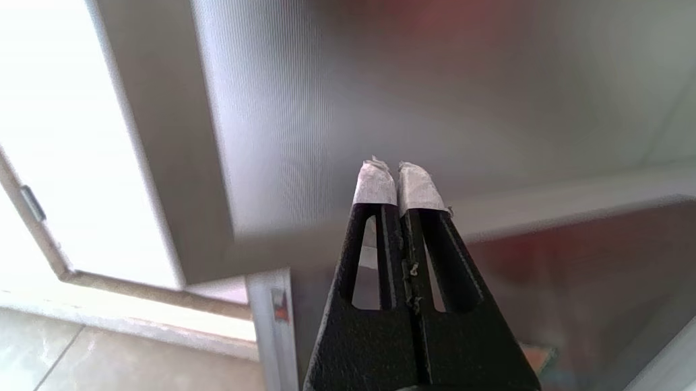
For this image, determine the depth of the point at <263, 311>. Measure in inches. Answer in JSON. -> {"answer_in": 28.3}
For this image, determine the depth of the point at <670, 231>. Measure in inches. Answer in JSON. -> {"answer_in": 18.6}
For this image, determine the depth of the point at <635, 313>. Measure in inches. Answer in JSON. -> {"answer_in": 22.1}
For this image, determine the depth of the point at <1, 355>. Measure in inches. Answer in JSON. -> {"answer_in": 46.8}
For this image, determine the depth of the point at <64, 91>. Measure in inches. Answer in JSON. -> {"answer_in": 31.3}
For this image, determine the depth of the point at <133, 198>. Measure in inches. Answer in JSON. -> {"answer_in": 37.2}
